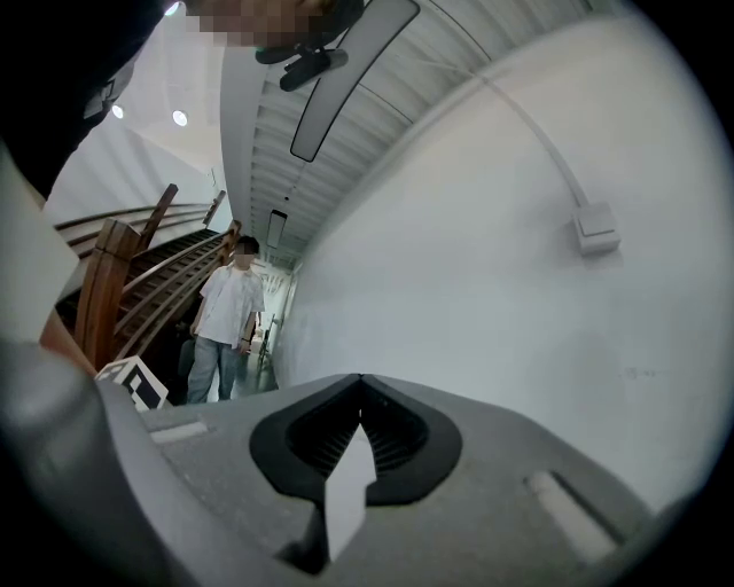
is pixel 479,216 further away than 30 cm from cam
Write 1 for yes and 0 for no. 1
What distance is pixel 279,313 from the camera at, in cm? 376.3 cm
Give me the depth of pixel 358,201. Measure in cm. 145.5 cm
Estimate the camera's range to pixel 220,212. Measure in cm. 356.3 cm
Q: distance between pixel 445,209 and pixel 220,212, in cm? 521.7 cm
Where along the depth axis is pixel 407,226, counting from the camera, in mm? 730 mm
